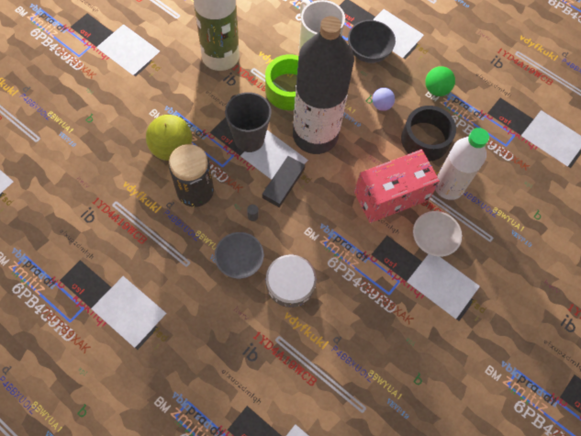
<question>camera to the bowl @ x=371, y=40 distance pls
In inches, please. Round it. Don't use digits.</question>
<answer>fifty-one inches</answer>
<question>How far does the camera sit from the bottle @ x=321, y=88, in inches? Round it. Don't use digits.</question>
<answer>thirty-nine inches</answer>
<question>In terms of distance to the camera, which is greater: point x=137, y=396 or point x=355, y=65?</question>
<answer>point x=355, y=65</answer>
